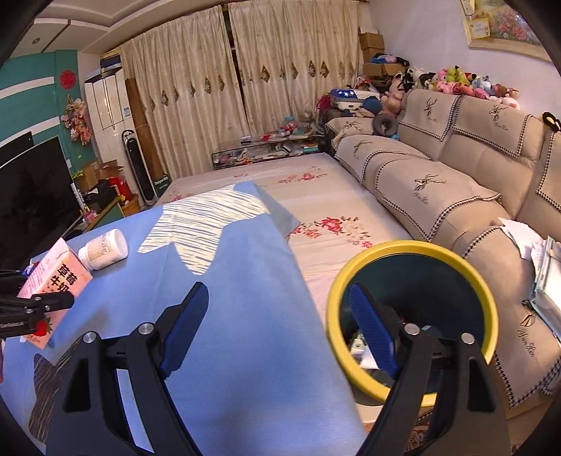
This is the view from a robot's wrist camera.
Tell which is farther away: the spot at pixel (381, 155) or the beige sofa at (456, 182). spot at pixel (381, 155)
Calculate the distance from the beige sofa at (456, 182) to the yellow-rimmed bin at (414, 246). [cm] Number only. 87.3
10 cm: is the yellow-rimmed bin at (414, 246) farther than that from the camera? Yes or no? Yes.
